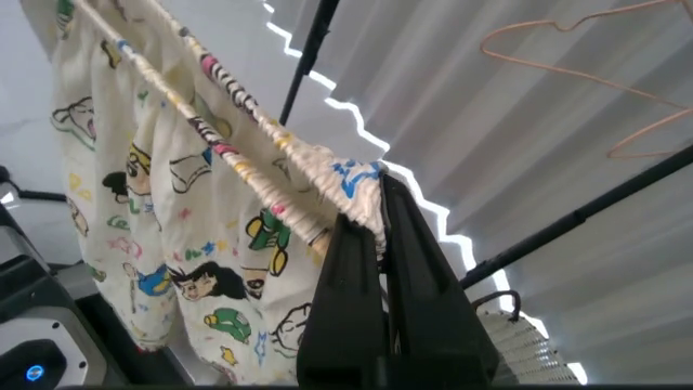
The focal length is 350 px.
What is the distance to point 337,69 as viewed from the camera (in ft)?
5.716

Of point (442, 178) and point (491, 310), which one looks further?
point (442, 178)

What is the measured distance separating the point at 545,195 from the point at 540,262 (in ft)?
0.971

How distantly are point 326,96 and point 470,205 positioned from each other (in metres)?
0.837

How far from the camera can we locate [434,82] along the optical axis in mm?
1425

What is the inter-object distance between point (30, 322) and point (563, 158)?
4.575ft

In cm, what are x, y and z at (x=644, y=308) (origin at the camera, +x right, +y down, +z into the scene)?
(102.4, 38.3, 116.3)

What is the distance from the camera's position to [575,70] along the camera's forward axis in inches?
41.36

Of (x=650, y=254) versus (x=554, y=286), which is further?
(x=554, y=286)

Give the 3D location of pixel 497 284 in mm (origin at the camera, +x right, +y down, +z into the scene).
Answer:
(630, 363, 1415)

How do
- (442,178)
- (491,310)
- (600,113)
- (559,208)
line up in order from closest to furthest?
(491,310) < (600,113) < (559,208) < (442,178)

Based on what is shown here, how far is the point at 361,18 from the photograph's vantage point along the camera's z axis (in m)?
1.539

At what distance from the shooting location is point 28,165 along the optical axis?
100.1cm

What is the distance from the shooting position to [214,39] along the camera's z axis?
1590mm

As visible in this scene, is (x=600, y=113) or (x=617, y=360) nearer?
(x=600, y=113)

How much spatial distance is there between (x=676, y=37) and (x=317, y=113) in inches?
47.82

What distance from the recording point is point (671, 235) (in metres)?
1.038

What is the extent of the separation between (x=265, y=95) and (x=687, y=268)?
5.263 ft

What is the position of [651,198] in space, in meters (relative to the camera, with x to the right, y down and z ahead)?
(0.936, 0.011, 1.040)

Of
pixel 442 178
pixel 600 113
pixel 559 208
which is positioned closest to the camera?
pixel 600 113

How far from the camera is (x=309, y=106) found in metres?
1.615

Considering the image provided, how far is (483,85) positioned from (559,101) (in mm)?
266

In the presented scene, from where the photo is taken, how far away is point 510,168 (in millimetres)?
1330
